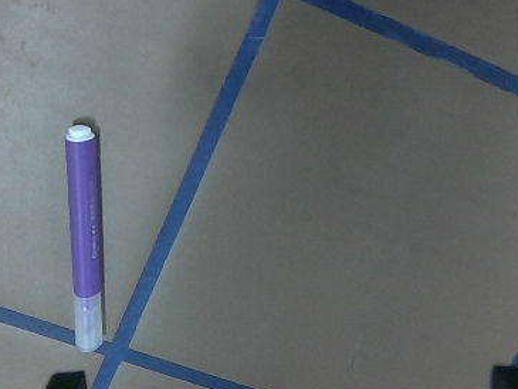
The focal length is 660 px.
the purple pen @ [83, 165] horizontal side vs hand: Left.
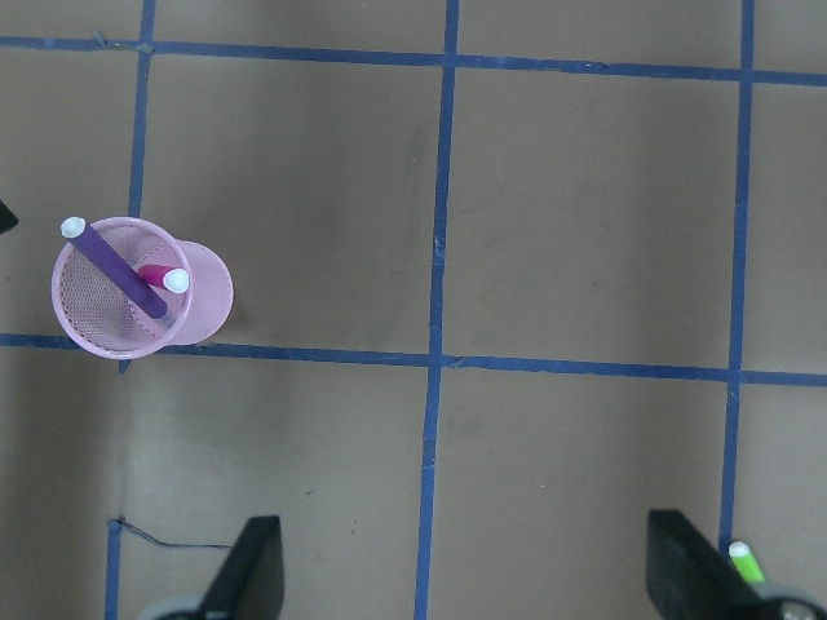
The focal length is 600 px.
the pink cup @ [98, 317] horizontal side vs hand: Left.
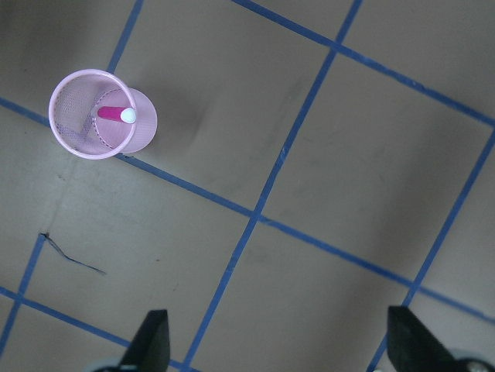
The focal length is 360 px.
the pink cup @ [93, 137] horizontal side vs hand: Left.
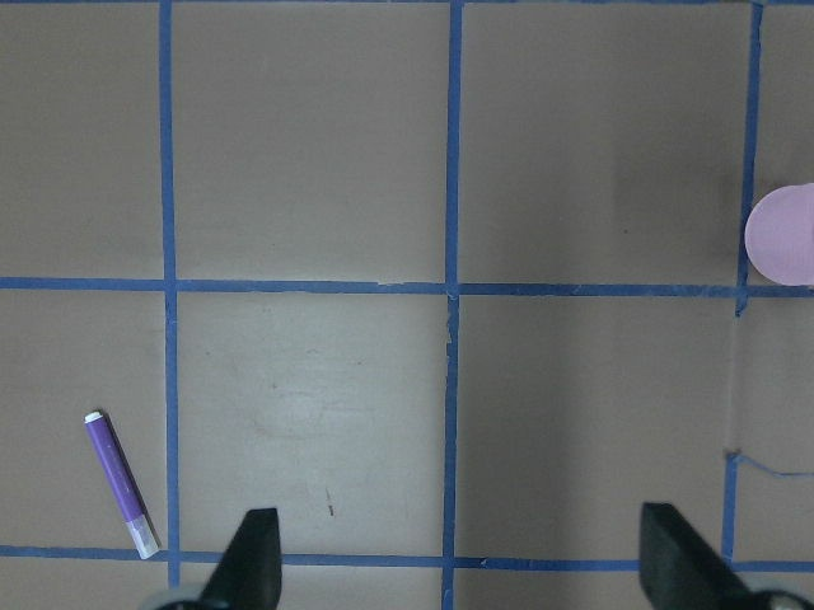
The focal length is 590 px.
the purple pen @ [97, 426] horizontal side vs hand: Left.
